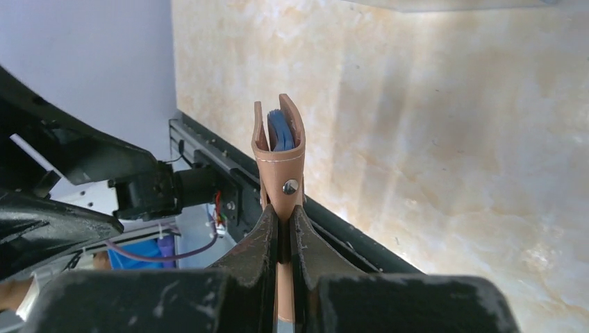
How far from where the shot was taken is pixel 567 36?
0.446ft

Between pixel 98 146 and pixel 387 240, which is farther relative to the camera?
pixel 387 240

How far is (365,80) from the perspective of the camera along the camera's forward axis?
234mm

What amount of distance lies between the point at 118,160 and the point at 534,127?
25.1 cm

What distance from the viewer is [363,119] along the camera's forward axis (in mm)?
241

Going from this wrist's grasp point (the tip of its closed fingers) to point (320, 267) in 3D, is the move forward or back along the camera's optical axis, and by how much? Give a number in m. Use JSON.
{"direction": "back", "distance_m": 0.074}

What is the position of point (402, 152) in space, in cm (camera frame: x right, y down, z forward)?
(7.8, -1.2, 21.6)

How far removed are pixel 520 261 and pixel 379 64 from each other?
0.154 meters

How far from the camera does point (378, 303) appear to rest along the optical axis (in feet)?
0.103

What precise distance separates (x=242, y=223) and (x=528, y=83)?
385 millimetres

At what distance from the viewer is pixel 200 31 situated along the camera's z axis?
1.642ft

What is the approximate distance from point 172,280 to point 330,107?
252 mm

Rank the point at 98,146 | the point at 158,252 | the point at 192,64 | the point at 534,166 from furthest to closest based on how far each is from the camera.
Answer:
1. the point at 158,252
2. the point at 192,64
3. the point at 98,146
4. the point at 534,166

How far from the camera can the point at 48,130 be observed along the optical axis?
19.1cm

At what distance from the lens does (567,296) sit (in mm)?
149

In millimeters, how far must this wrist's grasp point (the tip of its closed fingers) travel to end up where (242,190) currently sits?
305

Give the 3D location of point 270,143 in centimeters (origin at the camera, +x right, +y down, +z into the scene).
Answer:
(-1.1, -1.1, 13.3)

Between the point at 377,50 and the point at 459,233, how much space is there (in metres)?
0.139

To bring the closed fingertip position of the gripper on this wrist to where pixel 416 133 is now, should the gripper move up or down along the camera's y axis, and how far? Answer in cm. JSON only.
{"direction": "up", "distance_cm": 4.4}

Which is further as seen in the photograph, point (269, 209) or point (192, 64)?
point (192, 64)

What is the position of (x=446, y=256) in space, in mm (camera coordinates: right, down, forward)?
(102, 59, 199)

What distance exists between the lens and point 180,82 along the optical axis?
63.0 centimetres

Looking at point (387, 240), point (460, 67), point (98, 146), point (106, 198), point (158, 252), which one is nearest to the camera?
point (460, 67)

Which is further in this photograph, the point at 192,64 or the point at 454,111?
the point at 192,64

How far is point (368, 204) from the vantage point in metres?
0.250

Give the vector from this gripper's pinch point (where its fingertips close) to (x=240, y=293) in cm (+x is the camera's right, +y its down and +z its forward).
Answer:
(-0.3, -0.3, -10.8)

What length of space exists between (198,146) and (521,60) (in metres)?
0.522
